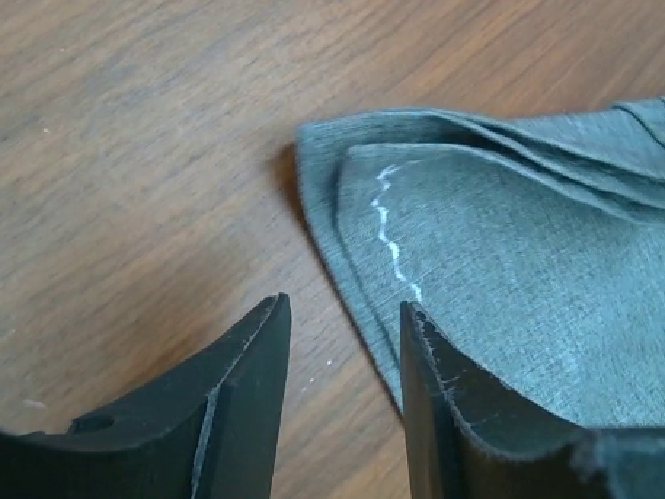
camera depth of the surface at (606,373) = 11.3 inches
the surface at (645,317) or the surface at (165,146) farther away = The surface at (645,317)
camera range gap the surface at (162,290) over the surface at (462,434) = 5.8 inches
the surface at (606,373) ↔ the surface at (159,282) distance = 8.8 inches
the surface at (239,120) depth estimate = 8.8 inches
